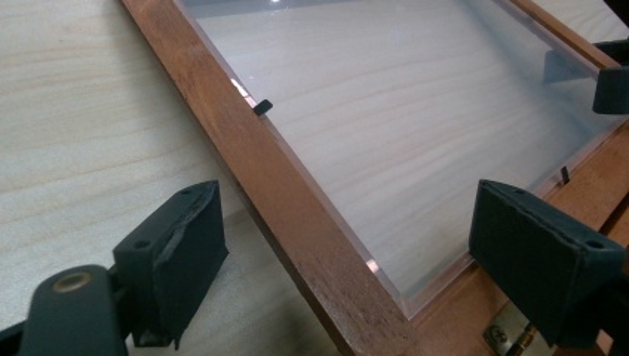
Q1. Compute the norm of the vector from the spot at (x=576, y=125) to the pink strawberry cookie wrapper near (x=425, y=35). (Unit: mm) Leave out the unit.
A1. Can't see any pink strawberry cookie wrapper

